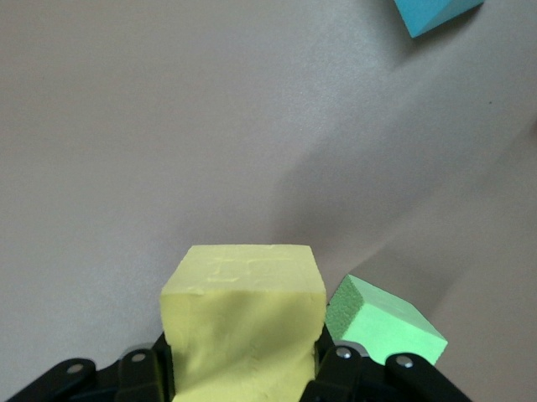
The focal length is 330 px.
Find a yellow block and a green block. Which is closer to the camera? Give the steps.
Yellow block: at (244, 318), depth ≈ 12.1 cm
Green block: at (382, 322), depth ≈ 20.5 cm
Depths: 12.1 < 20.5
Closer: yellow block
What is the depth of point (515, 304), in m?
0.257
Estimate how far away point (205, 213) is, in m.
0.261
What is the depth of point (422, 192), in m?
0.252
